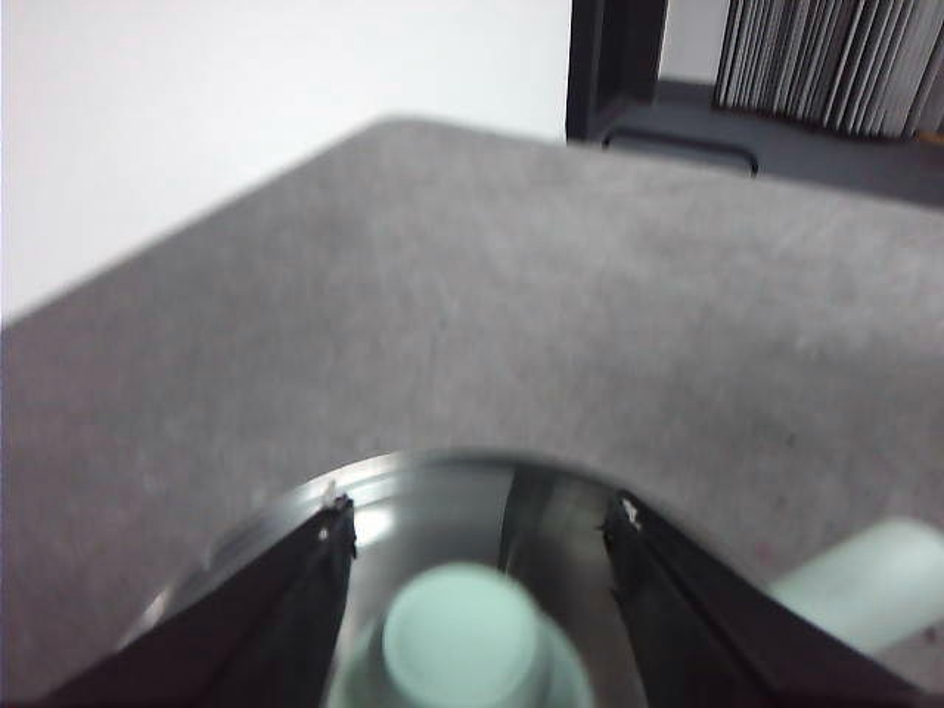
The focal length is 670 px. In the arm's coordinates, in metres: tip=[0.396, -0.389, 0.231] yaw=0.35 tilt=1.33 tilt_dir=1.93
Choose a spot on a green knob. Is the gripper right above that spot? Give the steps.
Green knob: at (460, 637)
Where the gripper would land: (492, 557)
Gap right in the picture ≈ -0.006 m
Gap up in the picture ≈ -0.017 m
Picture right, in the arm's axes = (cos(yaw), sin(yaw)) = (cos(0.35), sin(0.35)) = (0.939, 0.343)
Picture up, in the arm's axes = (-sin(yaw), cos(yaw)) = (-0.343, 0.939)
Move = gap right * picture right + gap up * picture up = -0.006 * (0.939, 0.343) + (-0.017) * (-0.343, 0.939) = (0.000, -0.018) m
New position = tip + move = (0.396, -0.389) + (0.000, -0.018) = (0.396, -0.407) m
Length of the move = sqrt(0.000^2 + (-0.018)^2) = 0.018 m
Lined up (within 0.02 m)? 0.018 < 0.02, so yes
